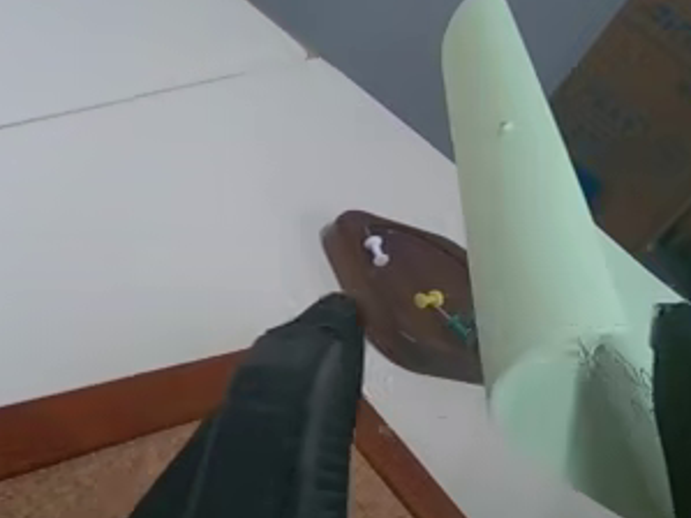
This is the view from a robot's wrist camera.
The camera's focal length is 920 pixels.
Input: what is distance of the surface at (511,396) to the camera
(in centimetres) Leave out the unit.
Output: 10.3
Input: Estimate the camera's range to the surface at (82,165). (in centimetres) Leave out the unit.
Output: 34.9
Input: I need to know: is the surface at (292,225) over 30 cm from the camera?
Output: yes
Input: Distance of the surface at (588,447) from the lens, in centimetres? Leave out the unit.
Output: 10.2
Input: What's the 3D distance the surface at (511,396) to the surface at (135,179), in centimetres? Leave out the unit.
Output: 28.2
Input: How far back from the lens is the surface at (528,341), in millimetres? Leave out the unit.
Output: 105
